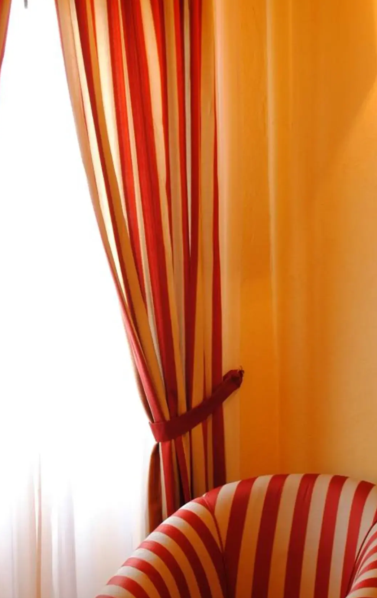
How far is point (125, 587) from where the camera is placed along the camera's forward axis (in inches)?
110

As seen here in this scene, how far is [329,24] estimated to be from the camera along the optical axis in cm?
346

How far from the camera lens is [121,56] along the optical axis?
3.48 meters

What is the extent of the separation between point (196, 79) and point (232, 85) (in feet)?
0.50

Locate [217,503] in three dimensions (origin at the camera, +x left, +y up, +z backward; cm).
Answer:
(-9, -64, -324)

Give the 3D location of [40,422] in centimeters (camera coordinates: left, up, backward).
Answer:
(49, -41, -342)

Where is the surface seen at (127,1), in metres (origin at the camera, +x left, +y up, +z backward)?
(0.20, 0.98, -3.48)

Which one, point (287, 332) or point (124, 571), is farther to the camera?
point (287, 332)

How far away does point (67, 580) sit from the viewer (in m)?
3.40

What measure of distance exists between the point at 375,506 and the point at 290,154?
1.34m

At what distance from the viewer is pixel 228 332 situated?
3.66 metres

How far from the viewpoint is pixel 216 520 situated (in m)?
3.21

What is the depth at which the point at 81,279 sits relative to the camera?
11.5 feet

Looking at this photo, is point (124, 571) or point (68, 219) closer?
point (124, 571)

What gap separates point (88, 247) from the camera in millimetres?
3517

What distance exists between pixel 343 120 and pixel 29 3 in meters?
1.09

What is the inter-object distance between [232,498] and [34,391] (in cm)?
74

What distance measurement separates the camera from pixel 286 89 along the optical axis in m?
3.73

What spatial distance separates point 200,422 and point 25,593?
0.82m

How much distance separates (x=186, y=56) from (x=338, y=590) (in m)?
1.81

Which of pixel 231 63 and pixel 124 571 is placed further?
pixel 231 63
